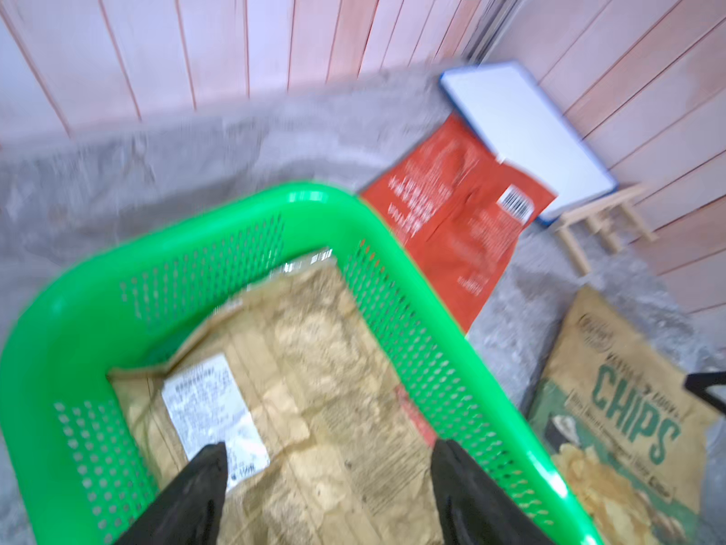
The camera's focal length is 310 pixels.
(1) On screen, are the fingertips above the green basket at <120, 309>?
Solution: no
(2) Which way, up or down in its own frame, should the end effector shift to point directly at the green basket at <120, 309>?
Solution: down
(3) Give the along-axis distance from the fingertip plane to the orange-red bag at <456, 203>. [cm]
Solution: approx. 34.6 centimeters
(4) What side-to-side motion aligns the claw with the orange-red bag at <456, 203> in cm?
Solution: right: 17.1 centimeters
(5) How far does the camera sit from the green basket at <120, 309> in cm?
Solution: approx. 21.2 centimeters
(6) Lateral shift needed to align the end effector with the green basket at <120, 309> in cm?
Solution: left: 14.5 centimeters
